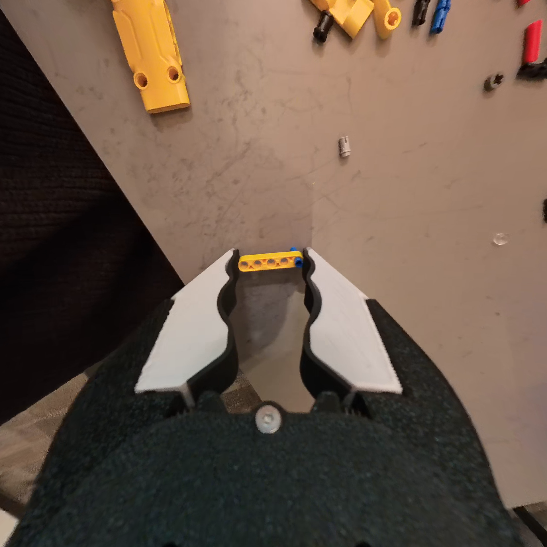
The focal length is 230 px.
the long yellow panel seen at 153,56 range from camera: 11.0 cm.
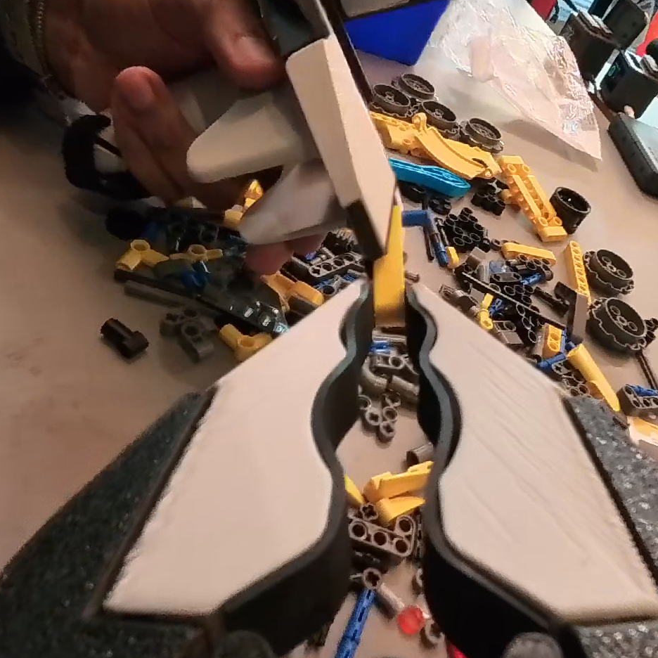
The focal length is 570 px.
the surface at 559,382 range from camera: 27.9 cm.
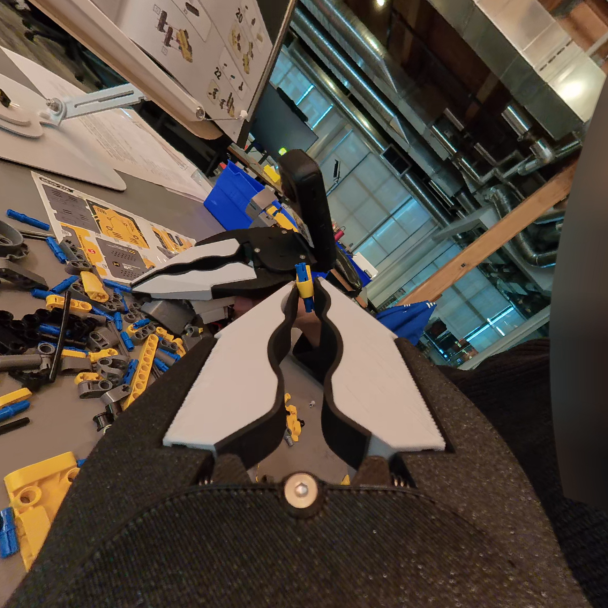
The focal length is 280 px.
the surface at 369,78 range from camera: 480.2 cm.
